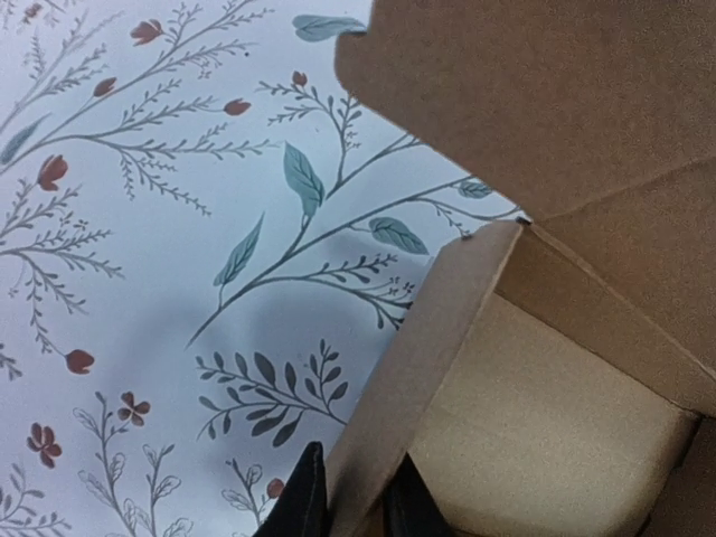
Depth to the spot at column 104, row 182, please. 12.0 cm
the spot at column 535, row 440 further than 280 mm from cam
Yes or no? no
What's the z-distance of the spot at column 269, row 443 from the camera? 11.6 cm
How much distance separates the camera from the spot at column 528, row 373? 13.1 cm
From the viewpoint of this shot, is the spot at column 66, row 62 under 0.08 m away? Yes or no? no
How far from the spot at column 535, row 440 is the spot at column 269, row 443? 10.2 cm
